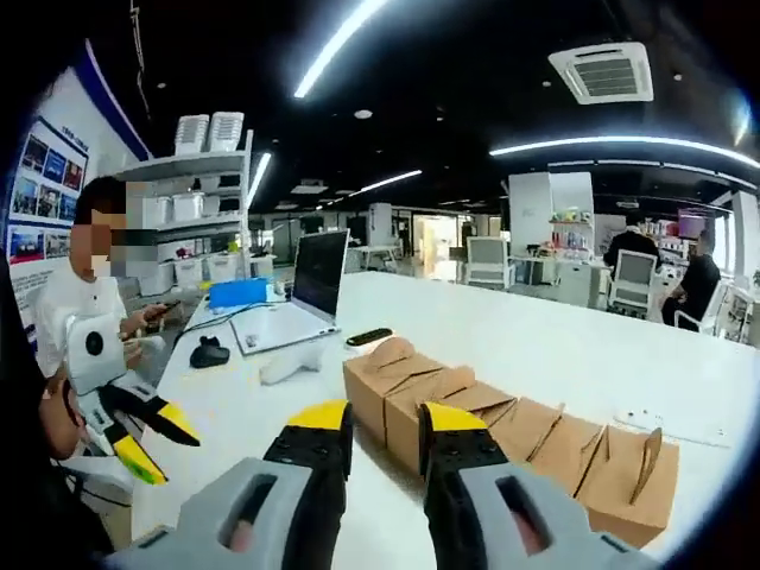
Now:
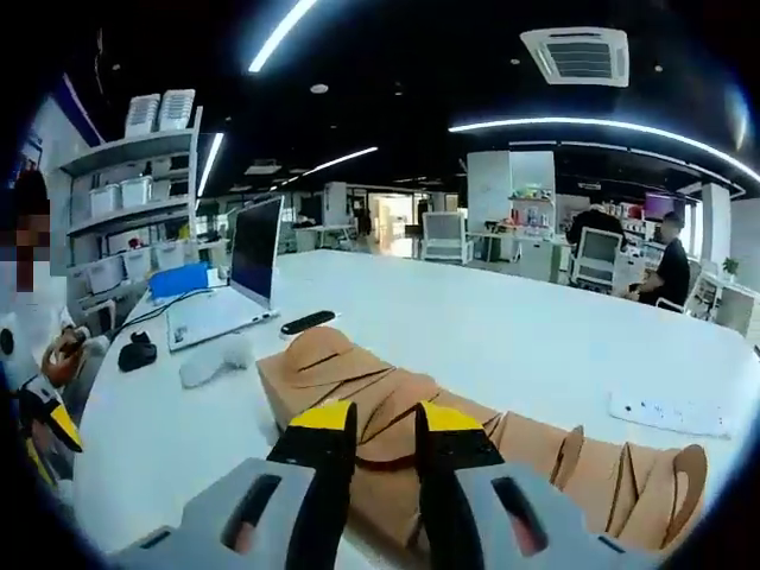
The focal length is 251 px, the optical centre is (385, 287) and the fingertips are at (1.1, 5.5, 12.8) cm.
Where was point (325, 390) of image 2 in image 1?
[396, 382]
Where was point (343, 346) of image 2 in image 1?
[410, 352]
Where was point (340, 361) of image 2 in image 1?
[409, 363]
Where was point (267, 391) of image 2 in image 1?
[349, 386]
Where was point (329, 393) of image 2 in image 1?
[396, 386]
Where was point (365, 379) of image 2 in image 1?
[426, 374]
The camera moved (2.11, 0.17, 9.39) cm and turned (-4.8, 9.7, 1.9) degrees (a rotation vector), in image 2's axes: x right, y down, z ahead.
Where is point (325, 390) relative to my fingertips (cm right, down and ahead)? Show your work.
Same point in image 1: (396, 382)
Lens distortion: too large to triangulate
Depth by eye ~ 17.6 cm
Right of the camera ~ -4.5 cm
Down from the camera ~ 7.8 cm
From the fingertips = (right, down, depth) - fingertips = (-4.5, 7.8, 17.6) - (1.1, 5.5, 12.8) = (-5.6, 2.3, 4.8) cm
Between the fingers? no
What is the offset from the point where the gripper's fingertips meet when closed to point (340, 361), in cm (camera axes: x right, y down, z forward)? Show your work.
Same point in image 1: (409, 363)
Lens distortion: too large to triangulate
Depth by eye ~ 21.1 cm
Right of the camera ~ -3.9 cm
Down from the camera ~ 6.5 cm
From the fingertips = (right, down, depth) - fingertips = (-3.9, 6.5, 21.1) - (1.1, 5.5, 12.8) = (-5.0, 1.0, 8.3) cm
Between the fingers? no
